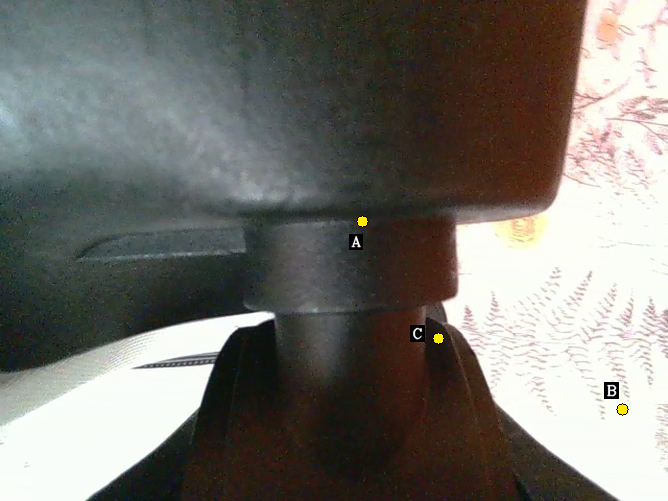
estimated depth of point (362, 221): 52 millimetres
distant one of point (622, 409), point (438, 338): Point (622, 409)
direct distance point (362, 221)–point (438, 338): 35 millimetres
